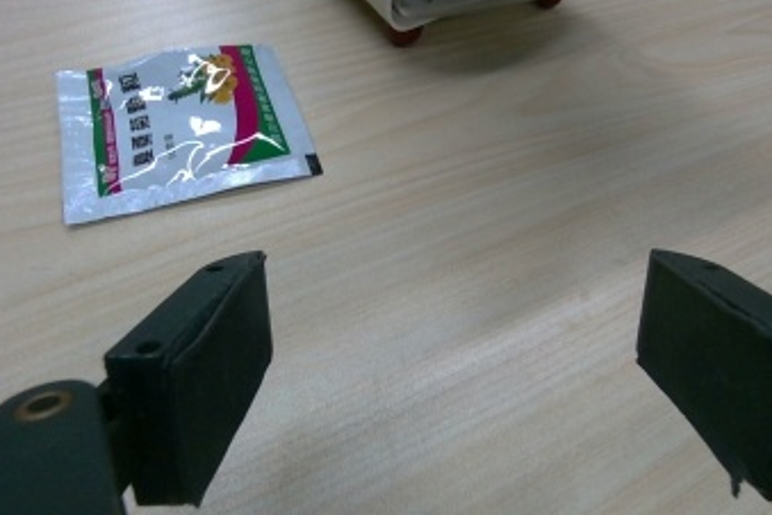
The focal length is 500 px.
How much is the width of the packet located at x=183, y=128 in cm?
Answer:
~8.2 cm
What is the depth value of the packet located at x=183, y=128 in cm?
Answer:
~17.7 cm
